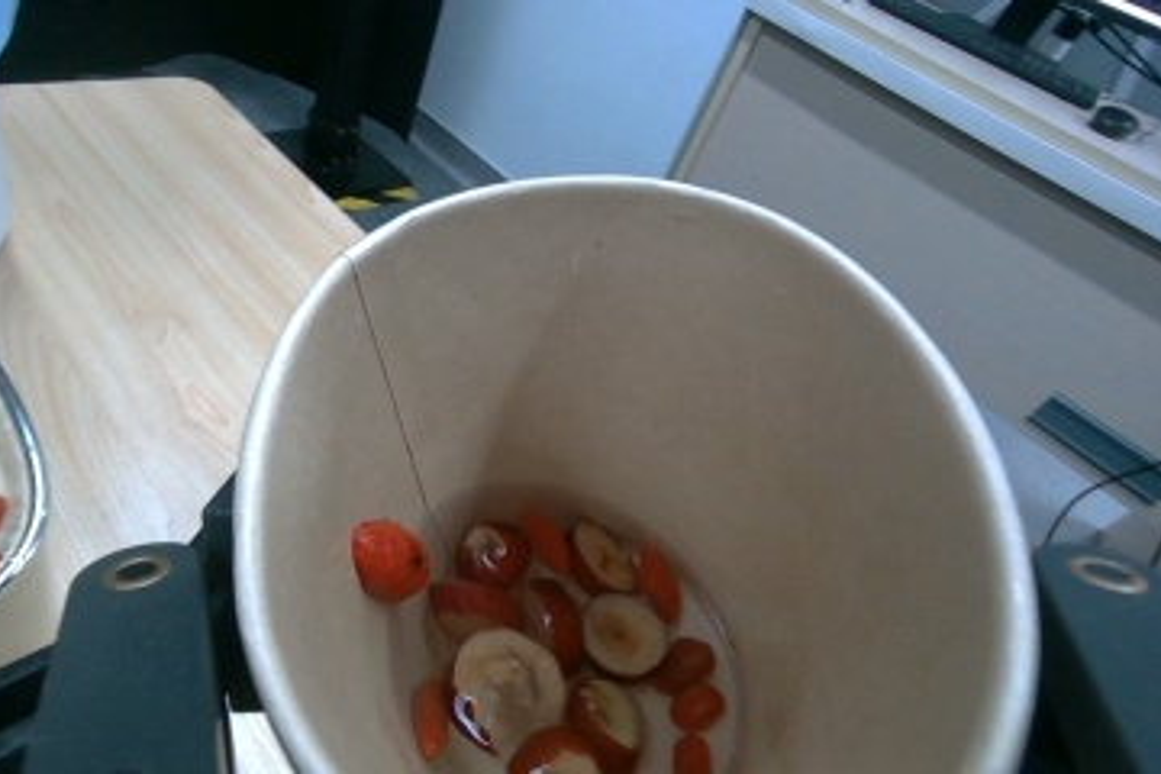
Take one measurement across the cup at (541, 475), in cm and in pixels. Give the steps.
True size ≈ 7.4 cm
Edges: (240, 475), (1004, 475)
Size in the image = 1004 - 240 = 764 px
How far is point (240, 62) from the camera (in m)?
1.73
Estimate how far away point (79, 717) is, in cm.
5.1
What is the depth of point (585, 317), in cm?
11.4
